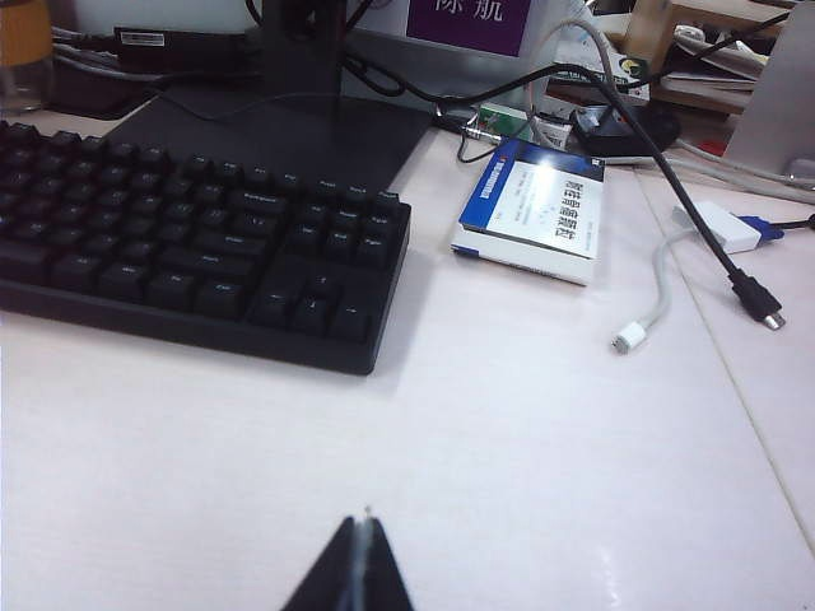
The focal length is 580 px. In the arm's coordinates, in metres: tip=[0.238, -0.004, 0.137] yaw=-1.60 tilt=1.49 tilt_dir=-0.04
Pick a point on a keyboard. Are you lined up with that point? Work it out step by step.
Keyboard: pixel (191, 242)
Where the gripper would land if it went straight down: below the image
Gap right in the image ≈ -0.107 m
Gap up in the image ≈ 0.221 m
Image right, in the arm's axes = (cos(yaw), sin(yaw)) = (cos(-1.60), sin(-1.60)) = (-0.029, -1.000)
Image up, in the arm's axes = (-sin(yaw), cos(yaw)) = (1.000, -0.029)
Move = gap right · image right + gap up · image up = -0.107 · (-0.029, -1.000) + 0.221 · (1.000, -0.029) = (0.224, 0.101) m
Goal = tip + move = (0.238, -0.004) + (0.224, 0.101) = (0.462, 0.097) m
Length of the move = √(0.224² + 0.101²) = 0.246 m
Lined up (within 0.02 m)? 0.246 ≥ 0.02, so no
